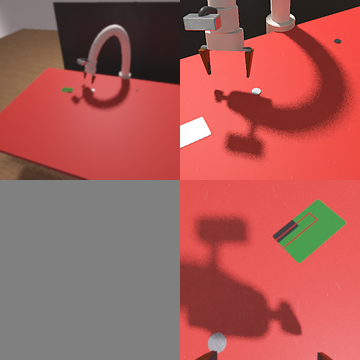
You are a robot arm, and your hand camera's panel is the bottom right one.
Comparing distances from the fingertips to the coin at column 217, row 342 and to the card at column 308, row 230, the shorter one belongs to the coin.
